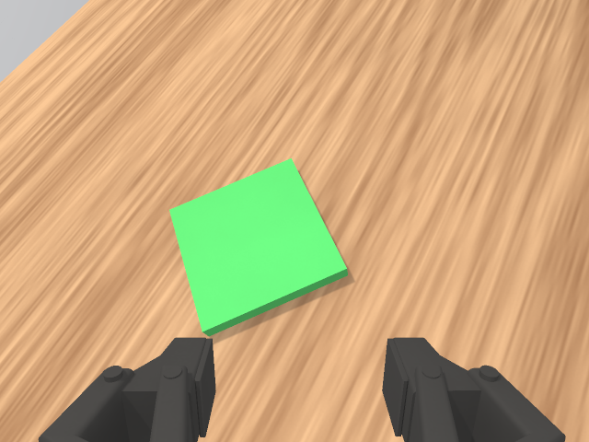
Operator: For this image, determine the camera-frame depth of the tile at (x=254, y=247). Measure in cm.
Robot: About 20.1 centimeters.
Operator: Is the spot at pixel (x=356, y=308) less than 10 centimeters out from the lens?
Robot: Nope.
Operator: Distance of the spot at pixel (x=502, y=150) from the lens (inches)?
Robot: About 8.4 inches.
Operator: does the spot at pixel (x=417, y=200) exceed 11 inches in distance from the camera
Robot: Nope.
